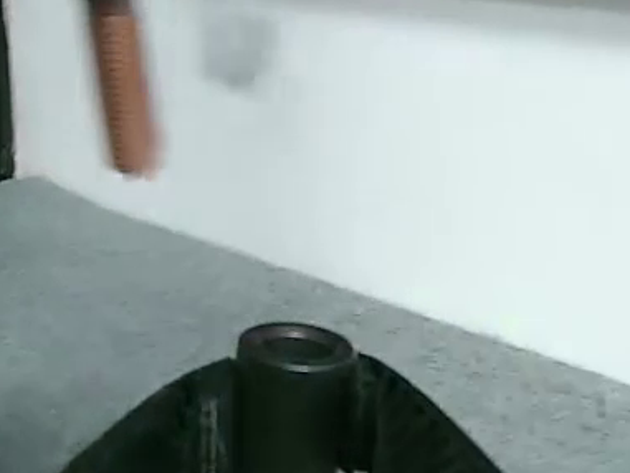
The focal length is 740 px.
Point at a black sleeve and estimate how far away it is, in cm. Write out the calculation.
Location: (280, 440)
Opposite edges: (219, 445), (348, 449)
Span in the image = sqrt((348 - 219)^2 + (449 - 445)^2) = 129 px
Real span: about 2.0 cm
Depth = focal length * real span / span in the image = 740 * 2.0 / 129 = 11.5 cm
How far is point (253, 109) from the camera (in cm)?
57.1
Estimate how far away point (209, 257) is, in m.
0.591
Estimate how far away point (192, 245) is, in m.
0.612
